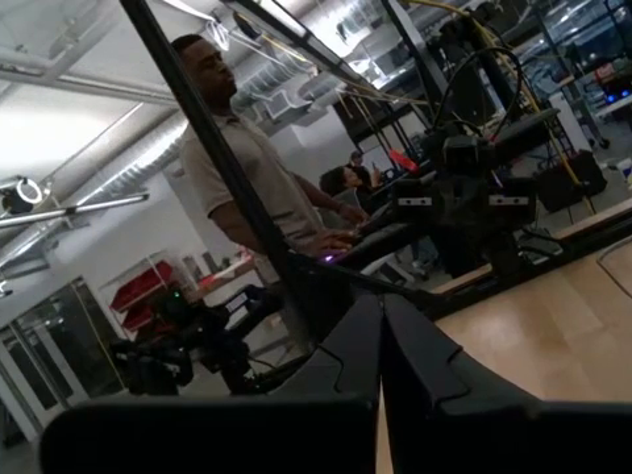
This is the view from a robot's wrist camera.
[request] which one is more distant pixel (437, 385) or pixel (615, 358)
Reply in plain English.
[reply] Farther: pixel (615, 358)
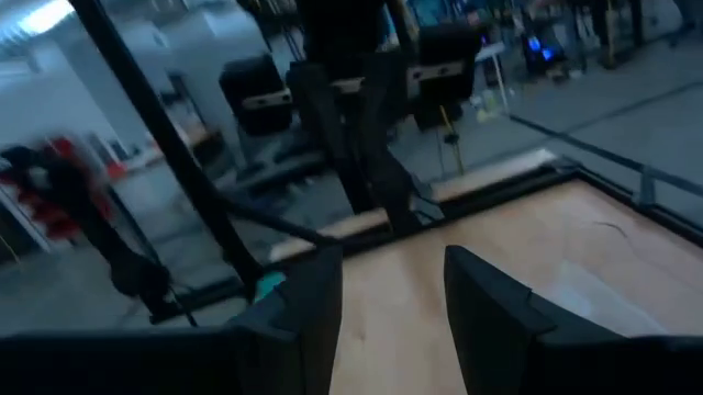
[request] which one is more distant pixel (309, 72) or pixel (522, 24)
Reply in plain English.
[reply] Farther: pixel (522, 24)
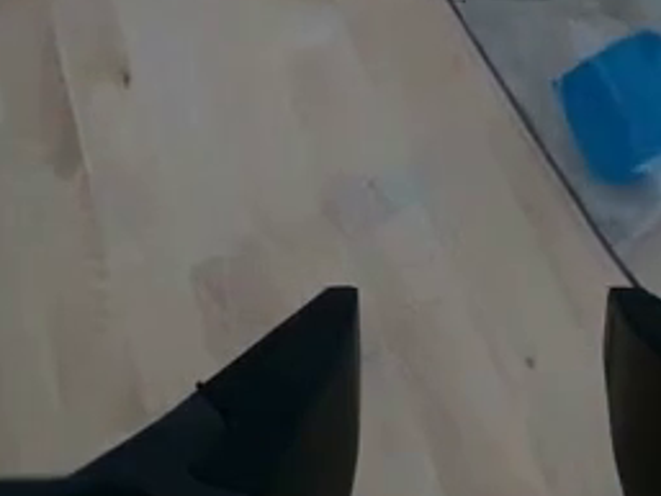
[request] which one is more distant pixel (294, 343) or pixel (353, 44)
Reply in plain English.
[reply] Farther: pixel (353, 44)
